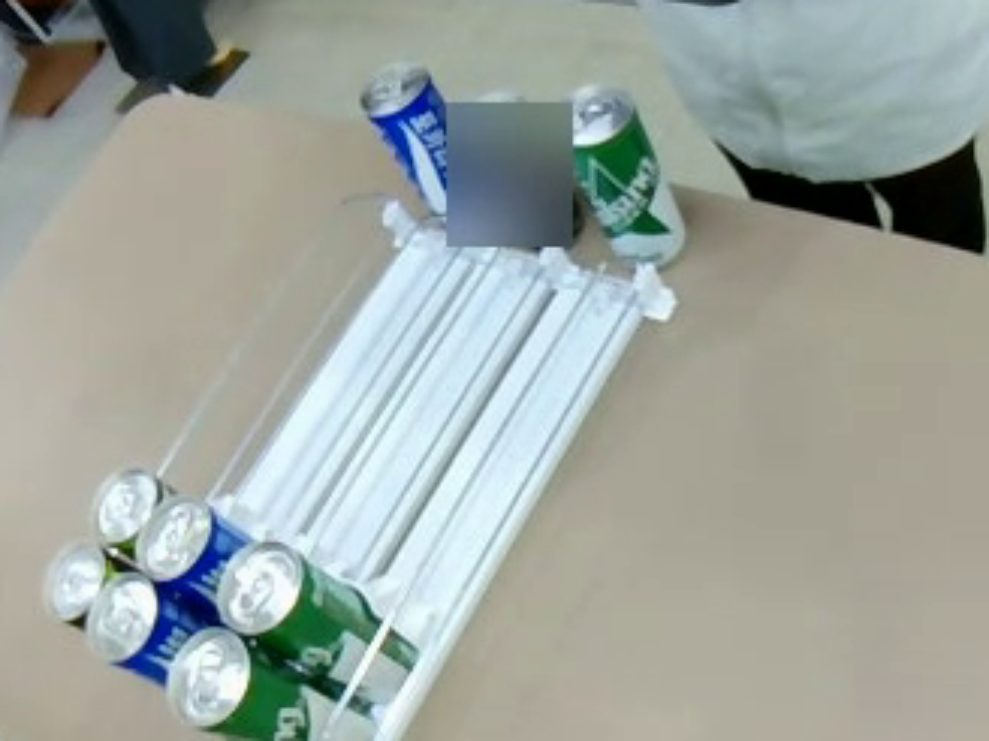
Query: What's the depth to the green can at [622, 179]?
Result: The camera is 25.9 inches from the green can at [622, 179].
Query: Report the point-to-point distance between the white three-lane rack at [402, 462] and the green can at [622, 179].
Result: It comes to 9.2 inches.
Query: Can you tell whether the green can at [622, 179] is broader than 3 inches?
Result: no
